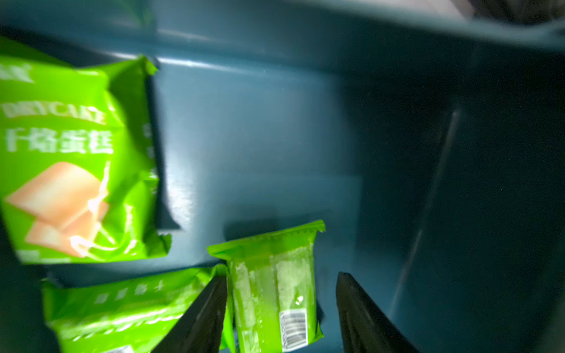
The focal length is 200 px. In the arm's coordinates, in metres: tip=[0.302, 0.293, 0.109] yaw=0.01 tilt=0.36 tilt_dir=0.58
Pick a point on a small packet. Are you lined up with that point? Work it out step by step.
Small packet: pixel (275, 290)
Spot straight below the gripper: (278, 280)
Error right in the picture ≈ -0.002 m
Error up in the picture ≈ -0.005 m
Picture right, in the arm's axes = (cos(yaw), sin(yaw)) = (cos(0.01), sin(0.01)) = (1.000, 0.010)
Picture up, in the arm's axes = (-sin(yaw), cos(yaw)) = (-0.010, 1.000)
Move = error right * picture right + error up * picture up = -0.002 * (1.000, 0.010) + (-0.005) * (-0.010, 1.000) = (-0.002, -0.005) m
New position = tip + move = (0.302, 0.293) + (-0.002, -0.005) = (0.300, 0.288) m
Length of the move = sqrt((-0.002)^2 + (-0.005)^2) = 0.005 m
Lined up (within 0.02 m)? 0.005 < 0.02, so yes
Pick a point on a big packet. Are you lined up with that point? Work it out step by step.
Big packet: pixel (71, 167)
Spot straight below the gripper: (278, 280)
Error right in the picture ≈ -0.073 m
Error up in the picture ≈ 0.058 m
Picture right, in the arm's axes = (cos(yaw), sin(yaw)) = (cos(0.01), sin(0.01)) = (1.000, 0.010)
Picture up, in the arm's axes = (-sin(yaw), cos(yaw)) = (-0.010, 1.000)
Move = error right * picture right + error up * picture up = -0.073 * (1.000, 0.010) + 0.058 * (-0.010, 1.000) = (-0.074, 0.057) m
New position = tip + move = (0.302, 0.293) + (-0.074, 0.057) = (0.228, 0.350) m
Length of the move = sqrt((-0.074)^2 + 0.057^2) = 0.093 m
Lined up (within 0.02 m)? 0.093 >= 0.02, so no
